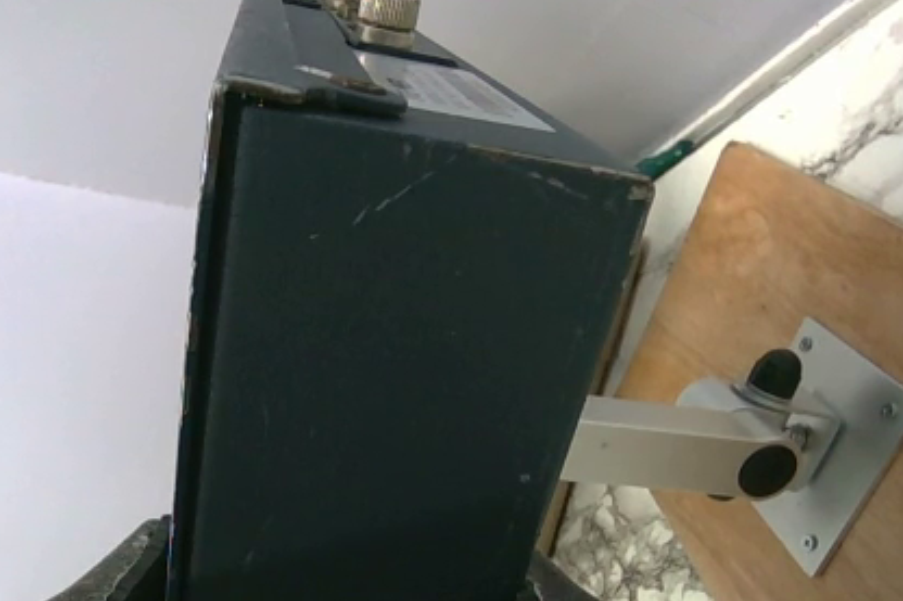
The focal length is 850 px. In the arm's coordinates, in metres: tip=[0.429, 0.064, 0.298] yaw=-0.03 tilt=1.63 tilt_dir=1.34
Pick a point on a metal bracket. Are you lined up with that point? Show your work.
Metal bracket: at (878, 408)
Going straight down, the gripper lands: right of the picture
Gap right in the picture ≈ -0.056 m
Gap up in the picture ≈ 0.207 m
Picture right, in the arm's axes = (cos(yaw), sin(yaw)) = (cos(-0.03), sin(-0.03)) = (1.000, -0.030)
Picture up, in the arm's axes = (-sin(yaw), cos(yaw)) = (0.030, 1.000)
Move = gap right × picture right + gap up × picture up = -0.056 × (1.000, -0.030) + 0.207 × (0.030, 1.000) = (-0.050, 0.209) m
Target = tip + move = (0.429, 0.064) + (-0.050, 0.209) = (0.379, 0.273) m
Distance to move = √((-0.050)² + 0.209²) = 0.215 m
Lined up (within 0.02 m)? 0.215 ≥ 0.02, so no
